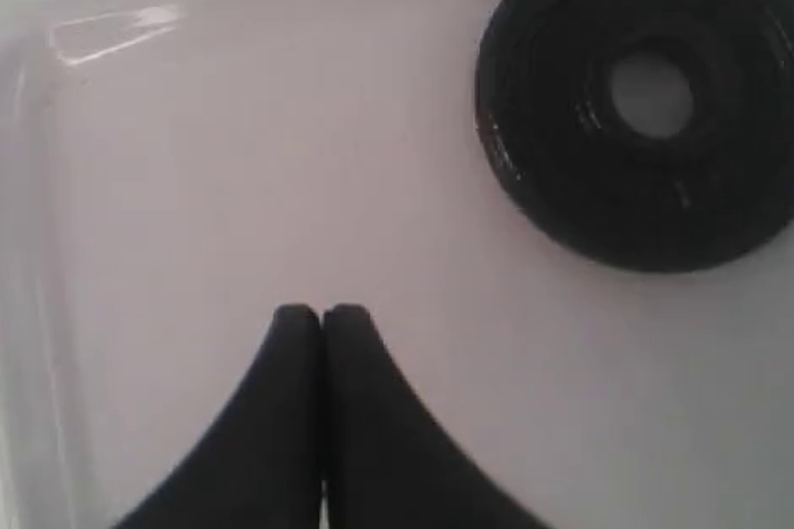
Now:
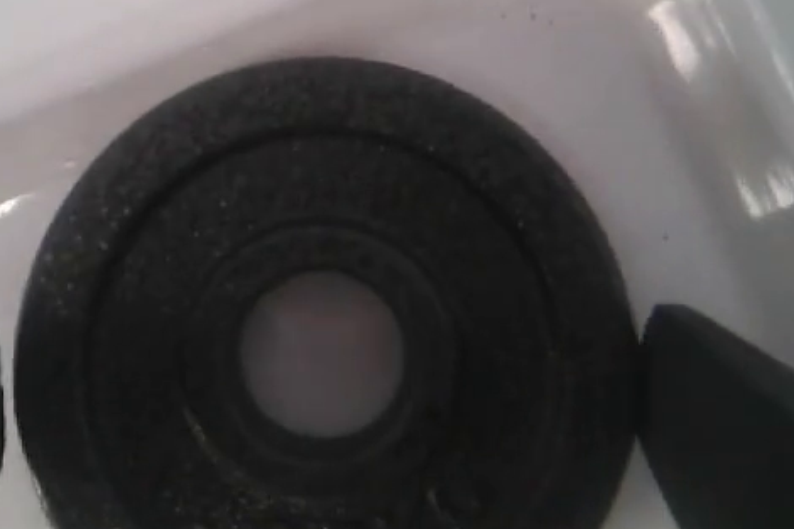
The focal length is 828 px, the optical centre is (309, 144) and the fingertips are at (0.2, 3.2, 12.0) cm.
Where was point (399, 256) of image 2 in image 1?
[707, 33]
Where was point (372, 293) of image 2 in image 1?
[676, 68]
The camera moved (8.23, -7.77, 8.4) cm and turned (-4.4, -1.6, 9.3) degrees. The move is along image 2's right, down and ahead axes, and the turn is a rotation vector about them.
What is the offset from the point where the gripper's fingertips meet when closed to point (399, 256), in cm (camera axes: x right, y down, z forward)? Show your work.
Match in image 1: (707, 33)
Lens distortion: small
With the camera's turn undone = (707, 33) rotated by (4.4, 1.6, -9.3) degrees = (713, -101)
Disparity in y = -101 − 256 = -357 px
Pixels from centre = -101 − 144 = -245 px
Depth = (focal length × move down − pixels from centre × move ahead) / disparity = (828 × (-7.77) − (-245) × 8.4) / (-357) = (-6433.56 − (-2058)) / (-357) = -4375.56 / (-357) = 12.3 cm
Right of the camera = (x − centre x) × depth / focal length = (399 − 309) × 12.3 / 828 = 1.3 cm
Down from the camera = (y − centre y) × depth / focal length = (256 − 144) × 12.3 / 828 = 1.7 cm
Offset = (right, down, depth) − fingertips = (1.3, 1.7, 12.3) − (0.2, 3.2, 12.0) = (1.1, -1.5, 0.3) cm
Is that point where the fingertips would close? maybe
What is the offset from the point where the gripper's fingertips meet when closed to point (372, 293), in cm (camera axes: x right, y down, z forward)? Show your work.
Match in image 1: (676, 68)
Lens distortion: small
With the camera's turn undone = (676, 68) rotated by (4.4, 1.6, -9.3) degrees = (686, -60)
Disparity in y = -60 − 293 = -353 px
Pixels from centre = -60 − 144 = -204 px
Depth = (focal length × move down − pixels from centre × move ahead) / disparity = (828 × (-7.77) − (-204) × 8.4) / (-353) = (-6433.56 − (-1713.6)) / (-353) = -4719.96 / (-353) = 13.4 cm
Right of the camera = (x − centre x) × depth / focal length = (372 − 309) × 13.4 / 828 = 1.0 cm
Down from the camera = (y − centre y) × depth / focal length = (293 − 144) × 13.4 / 828 = 2.4 cm
Offset = (right, down, depth) − fingertips = (1.0, 2.4, 13.4) − (0.2, 3.2, 12.0) = (0.8, -0.8, 1.4) cm
Is that point where the fingertips would close? no
